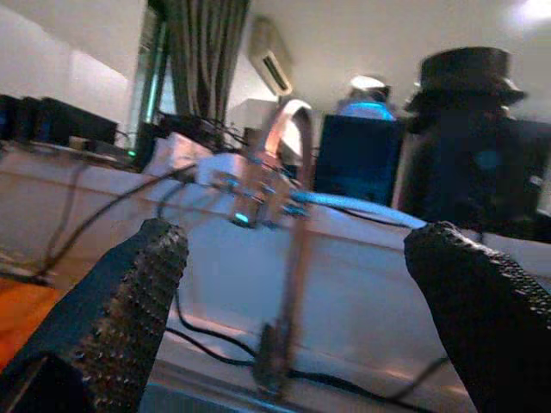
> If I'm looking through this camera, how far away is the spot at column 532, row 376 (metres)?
The depth is 0.06 m.
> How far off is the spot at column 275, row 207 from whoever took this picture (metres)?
The camera is 0.22 m from the spot at column 275, row 207.
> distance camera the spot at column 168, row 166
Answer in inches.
Its depth is about 20 in.
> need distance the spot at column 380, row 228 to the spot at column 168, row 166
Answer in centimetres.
Somewhere around 31 cm.
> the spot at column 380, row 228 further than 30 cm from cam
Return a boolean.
True
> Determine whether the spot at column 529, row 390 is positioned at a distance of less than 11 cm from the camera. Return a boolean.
True
